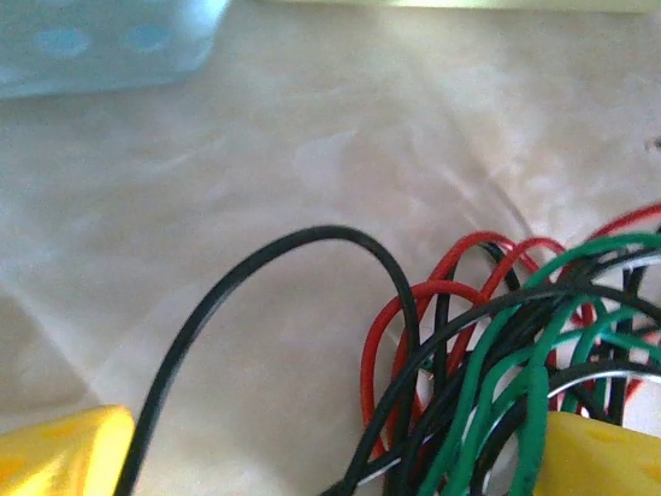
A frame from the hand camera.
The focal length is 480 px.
1. What's the distance to the point at (x=33, y=406) from the camera position?
8.9 cm
2. Does the point at (x=189, y=424) fall at a range of less than 5 cm from the camera? True or false?
False
3. Which one is more in the foreground, the point at (x=541, y=137) or the point at (x=128, y=465)?
The point at (x=128, y=465)
4. What is the distance between the camera and the point at (x=155, y=176)?
10.8 cm
5. depth of the point at (x=462, y=124)
15.1 cm
6. Is it more than 10 cm from the camera to the point at (x=531, y=60)? True or false?
True
